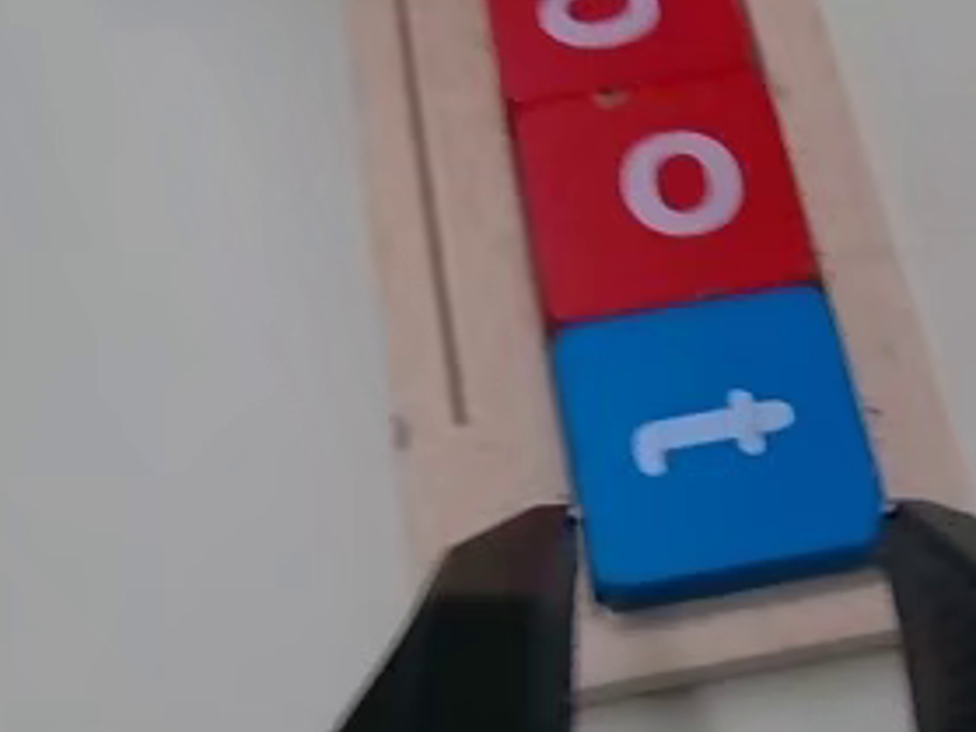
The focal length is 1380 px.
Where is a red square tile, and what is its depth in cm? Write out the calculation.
Position in the image: (662, 194)
Edges: (530, 219), (792, 172)
Size in pixels = √((792 - 530)² + (219 - 172)²) = 266 px
Physical size ≈ 3.1 cm
Depth = focal length · physical size / size in pixels = 1380 · 3.1 / 266 = 16.1 cm
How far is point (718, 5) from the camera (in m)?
0.173
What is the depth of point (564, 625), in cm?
8.0
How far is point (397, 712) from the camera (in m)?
0.073
